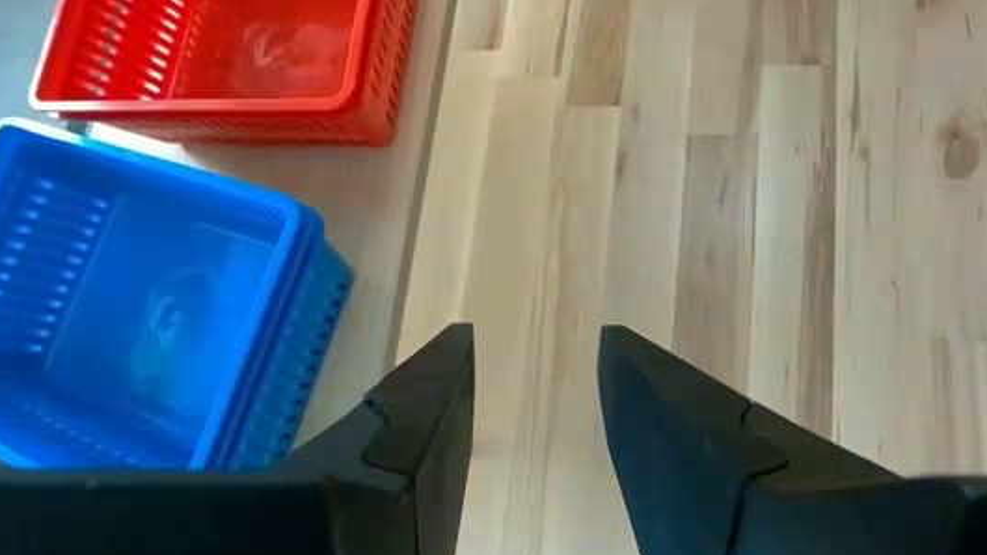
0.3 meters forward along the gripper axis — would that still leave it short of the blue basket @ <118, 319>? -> nope
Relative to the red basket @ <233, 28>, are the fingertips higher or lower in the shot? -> lower
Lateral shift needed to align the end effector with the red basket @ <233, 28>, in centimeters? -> left 14.7 centimeters
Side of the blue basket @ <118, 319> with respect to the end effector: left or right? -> left
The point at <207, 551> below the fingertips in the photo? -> yep
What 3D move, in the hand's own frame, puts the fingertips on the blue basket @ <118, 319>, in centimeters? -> left 18.3 centimeters; down 6.9 centimeters; forward 15.1 centimeters
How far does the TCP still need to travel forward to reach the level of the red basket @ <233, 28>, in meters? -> approx. 0.238 meters
